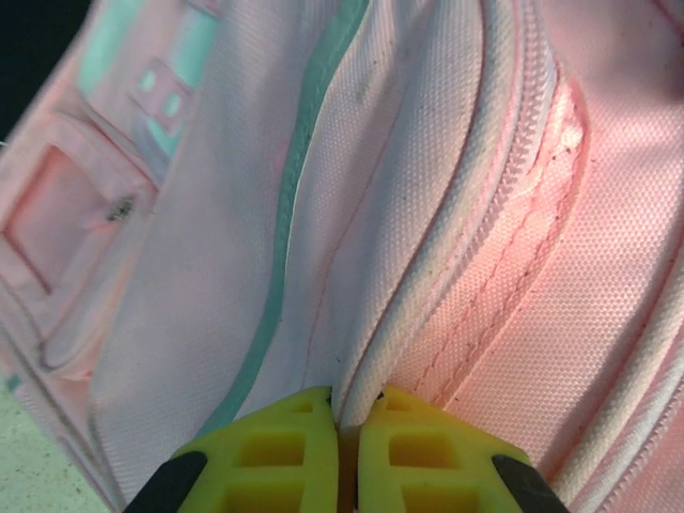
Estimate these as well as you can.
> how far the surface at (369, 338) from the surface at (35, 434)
Estimated: 393 mm.
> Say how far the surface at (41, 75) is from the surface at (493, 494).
450 mm
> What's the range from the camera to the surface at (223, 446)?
About 65 mm from the camera.
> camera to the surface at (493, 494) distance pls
I'd say 53 mm.
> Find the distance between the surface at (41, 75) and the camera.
354 mm from the camera.
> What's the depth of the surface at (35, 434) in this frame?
Somewhere near 340 mm.
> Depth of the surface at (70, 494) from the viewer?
Estimated at 324 mm.
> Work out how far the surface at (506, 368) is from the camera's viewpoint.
It's roughly 89 mm from the lens.
